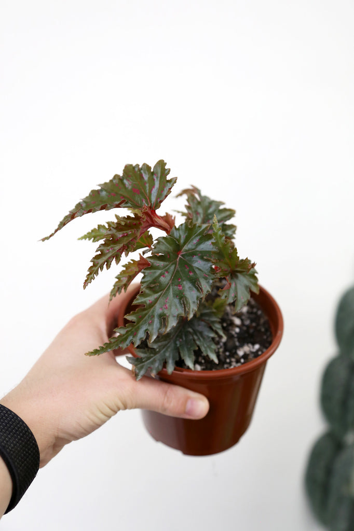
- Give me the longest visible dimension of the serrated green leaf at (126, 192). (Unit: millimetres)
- 94 mm.
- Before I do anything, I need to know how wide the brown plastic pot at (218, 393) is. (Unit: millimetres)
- 129 mm.
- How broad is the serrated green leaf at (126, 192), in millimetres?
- 48 mm.
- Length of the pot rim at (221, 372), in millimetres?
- 108 mm.
